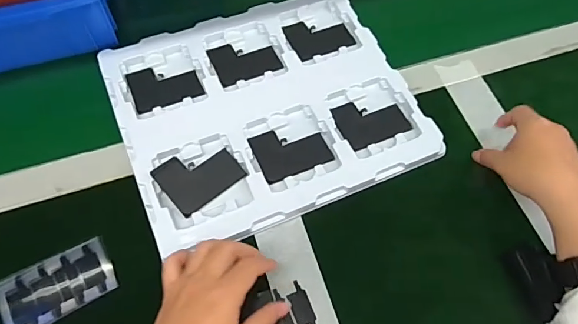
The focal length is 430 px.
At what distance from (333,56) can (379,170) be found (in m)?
0.164

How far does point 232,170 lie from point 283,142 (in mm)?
65

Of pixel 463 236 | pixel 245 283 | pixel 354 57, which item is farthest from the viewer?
pixel 354 57

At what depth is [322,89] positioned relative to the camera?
1.643 feet

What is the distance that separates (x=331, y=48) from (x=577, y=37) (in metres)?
0.329

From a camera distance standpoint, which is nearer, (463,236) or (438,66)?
(463,236)

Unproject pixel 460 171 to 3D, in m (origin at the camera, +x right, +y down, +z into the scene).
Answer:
(0.187, 0.011, 0.457)

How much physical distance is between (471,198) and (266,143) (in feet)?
0.741

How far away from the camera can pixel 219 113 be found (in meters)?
0.483

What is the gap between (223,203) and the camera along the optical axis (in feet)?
1.417

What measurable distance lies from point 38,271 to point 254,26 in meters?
0.367

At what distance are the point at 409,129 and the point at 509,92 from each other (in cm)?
17.4

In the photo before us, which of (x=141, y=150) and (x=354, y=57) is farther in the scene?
(x=354, y=57)

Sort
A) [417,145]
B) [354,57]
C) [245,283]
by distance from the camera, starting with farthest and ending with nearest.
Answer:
[354,57] > [417,145] > [245,283]

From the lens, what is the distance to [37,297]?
0.395 metres

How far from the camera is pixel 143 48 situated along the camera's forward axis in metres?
0.528

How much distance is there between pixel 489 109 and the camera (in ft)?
1.641

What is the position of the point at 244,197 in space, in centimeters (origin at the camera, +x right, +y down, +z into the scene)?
(-4.5, 3.6, 43.4)

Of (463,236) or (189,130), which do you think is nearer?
(463,236)

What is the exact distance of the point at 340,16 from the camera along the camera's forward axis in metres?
0.559

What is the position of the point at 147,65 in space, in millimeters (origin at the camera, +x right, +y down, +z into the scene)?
(-170, -115, 523)

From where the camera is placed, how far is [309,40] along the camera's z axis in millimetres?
543

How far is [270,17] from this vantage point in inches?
21.99
